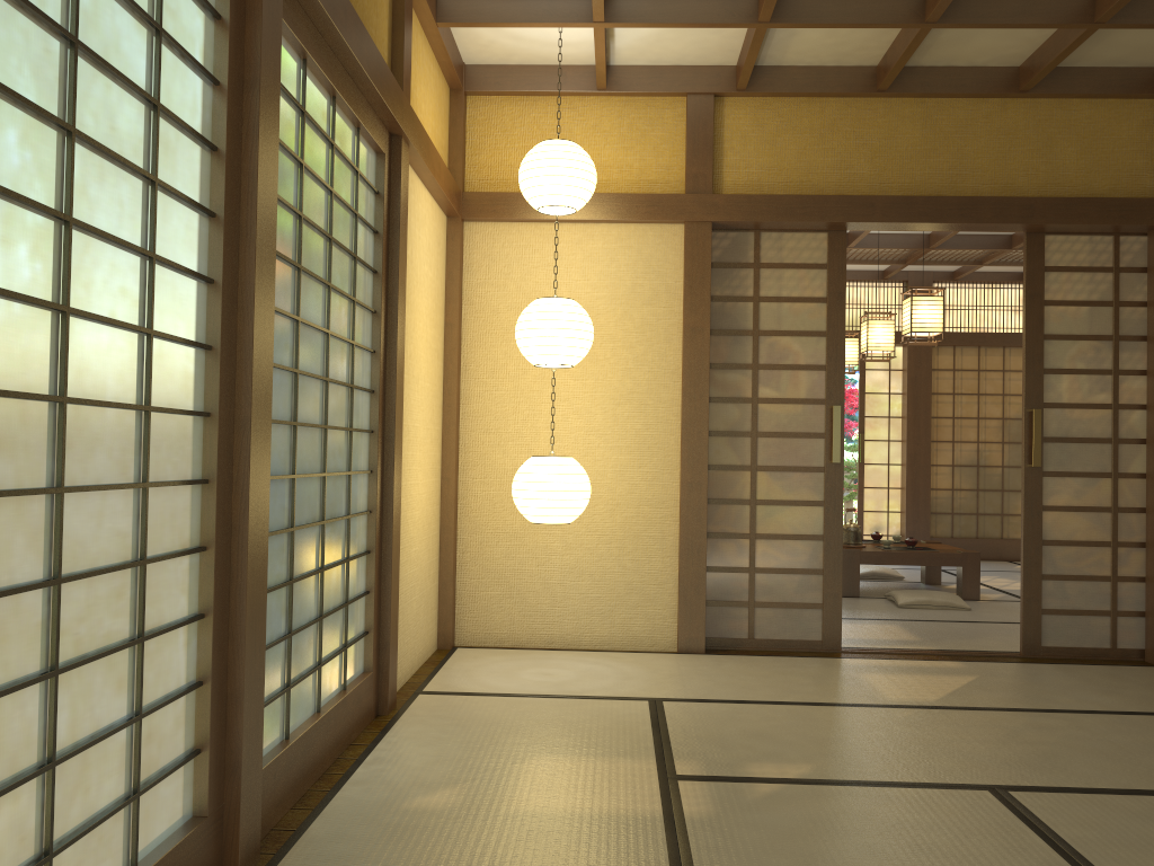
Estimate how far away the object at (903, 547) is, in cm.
754.9
